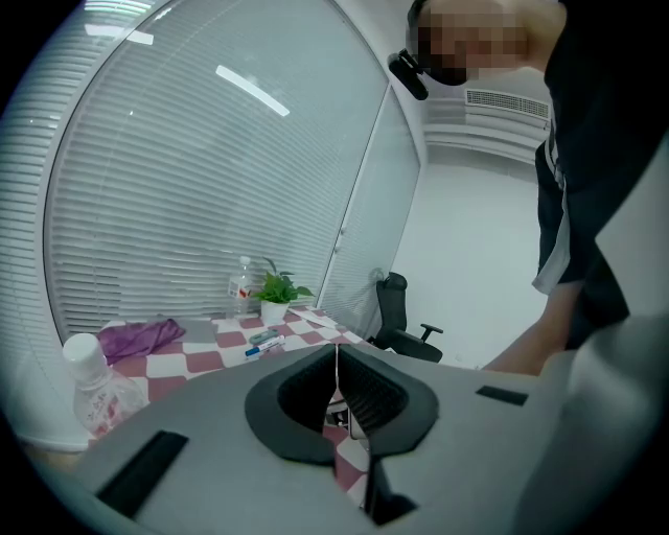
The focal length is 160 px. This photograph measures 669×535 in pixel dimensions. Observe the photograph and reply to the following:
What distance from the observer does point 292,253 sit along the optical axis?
67.3 centimetres

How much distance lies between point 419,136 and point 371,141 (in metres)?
1.270

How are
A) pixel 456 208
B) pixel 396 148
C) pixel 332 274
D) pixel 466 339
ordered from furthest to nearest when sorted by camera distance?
pixel 456 208 > pixel 466 339 > pixel 396 148 > pixel 332 274

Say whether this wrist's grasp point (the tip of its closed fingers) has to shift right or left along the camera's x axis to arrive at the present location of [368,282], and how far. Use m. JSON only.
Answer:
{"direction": "right", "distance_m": 0.288}

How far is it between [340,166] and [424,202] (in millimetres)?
1510

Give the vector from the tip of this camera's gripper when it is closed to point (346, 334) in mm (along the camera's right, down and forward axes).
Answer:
(36, 240, 530)

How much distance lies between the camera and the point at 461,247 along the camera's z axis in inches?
59.90

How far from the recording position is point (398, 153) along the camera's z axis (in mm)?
1172

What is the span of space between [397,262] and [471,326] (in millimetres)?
1154

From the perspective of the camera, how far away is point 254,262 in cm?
55.1

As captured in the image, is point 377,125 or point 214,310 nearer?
point 214,310

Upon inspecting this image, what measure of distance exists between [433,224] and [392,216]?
0.672 meters

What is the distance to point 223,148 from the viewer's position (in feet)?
1.119

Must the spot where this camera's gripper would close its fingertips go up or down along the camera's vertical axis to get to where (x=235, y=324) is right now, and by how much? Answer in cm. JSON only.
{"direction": "down", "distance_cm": 14.3}

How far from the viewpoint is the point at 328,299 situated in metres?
1.004

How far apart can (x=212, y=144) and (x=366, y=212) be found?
91.7cm

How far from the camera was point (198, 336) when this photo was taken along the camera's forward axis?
0.332 meters

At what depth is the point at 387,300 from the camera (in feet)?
5.065

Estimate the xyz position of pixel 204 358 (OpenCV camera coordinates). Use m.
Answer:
(-0.318, 0.224, 0.283)

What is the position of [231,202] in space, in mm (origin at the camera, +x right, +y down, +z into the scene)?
(-329, -203, 423)

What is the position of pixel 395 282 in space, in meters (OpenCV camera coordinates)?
(0.635, 0.174, 1.619)

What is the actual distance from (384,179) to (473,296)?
1.569 m

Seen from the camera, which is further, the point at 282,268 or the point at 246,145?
the point at 282,268

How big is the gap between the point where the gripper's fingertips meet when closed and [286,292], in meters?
0.488

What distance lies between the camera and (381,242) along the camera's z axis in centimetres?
137.5

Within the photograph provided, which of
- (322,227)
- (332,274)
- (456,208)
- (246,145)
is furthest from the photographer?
(456,208)

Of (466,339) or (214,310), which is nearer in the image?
(214,310)
